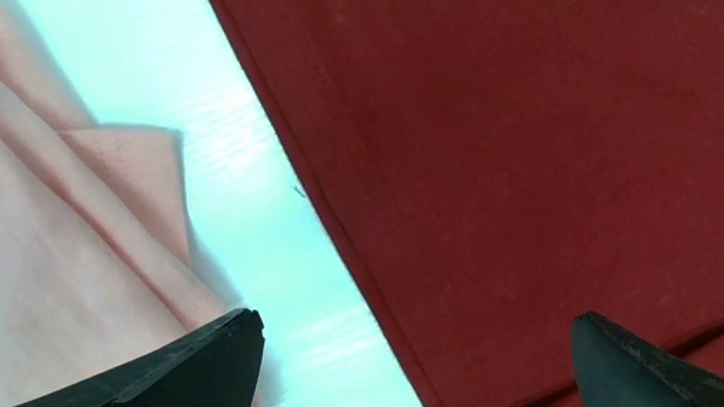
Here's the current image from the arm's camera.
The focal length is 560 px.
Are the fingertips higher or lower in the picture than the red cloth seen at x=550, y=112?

lower

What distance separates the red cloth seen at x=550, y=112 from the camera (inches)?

about 9.3 inches

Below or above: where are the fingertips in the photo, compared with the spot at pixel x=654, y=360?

above

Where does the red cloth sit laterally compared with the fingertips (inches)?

right 2.1 inches

